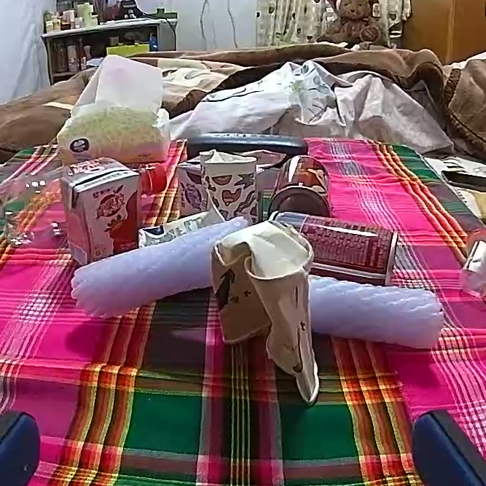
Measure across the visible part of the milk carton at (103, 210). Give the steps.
Real size ≈ 5.7 cm
Edges: (64, 215), (139, 206)
Apparent size = √((139 - 64)² + (215 - 206)²) = 76 px
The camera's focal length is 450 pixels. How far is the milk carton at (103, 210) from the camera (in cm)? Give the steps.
Depth = focal length · real size / apparent size = 450 · 5.7 / 76 = 33.8 cm
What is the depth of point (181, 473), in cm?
18.8
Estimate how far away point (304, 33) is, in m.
2.408
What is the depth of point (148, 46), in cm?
223.0
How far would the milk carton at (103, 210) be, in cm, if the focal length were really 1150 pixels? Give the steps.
Depth = focal length · real size / apparent size = 1150 · 5.7 / 76 = 86.2 cm
